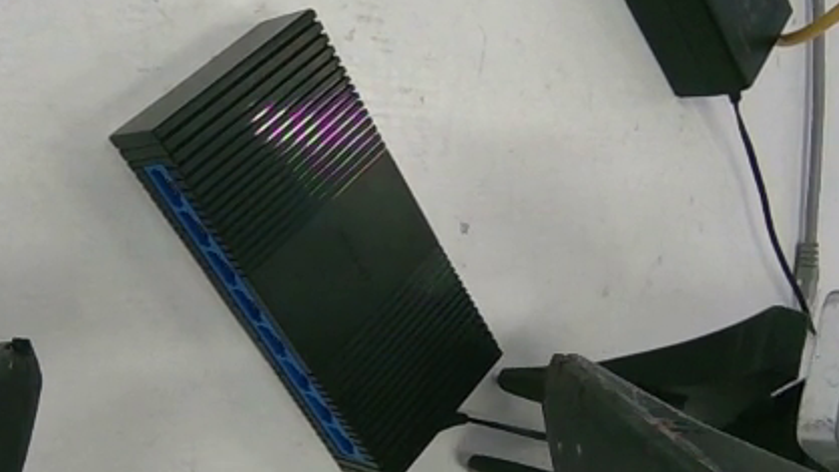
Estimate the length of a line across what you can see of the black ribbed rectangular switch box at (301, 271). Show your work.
True size ≈ 6.9 cm
Edge pixels: (238, 316), (412, 194)
Size in the image = √((412 − 238)² + (316 − 194)²) = 213 px
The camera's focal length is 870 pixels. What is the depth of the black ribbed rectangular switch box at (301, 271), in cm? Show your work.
Depth = focal length × true size / size in the image = 870 × 6.9 / 213 = 28.2 cm
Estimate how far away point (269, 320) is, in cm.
25.6
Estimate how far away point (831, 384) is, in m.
0.19
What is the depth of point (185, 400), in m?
0.27
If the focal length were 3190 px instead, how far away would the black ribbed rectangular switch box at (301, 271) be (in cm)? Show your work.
Depth = focal length × true size / size in the image = 3190 × 6.9 / 213 = 103.3 cm
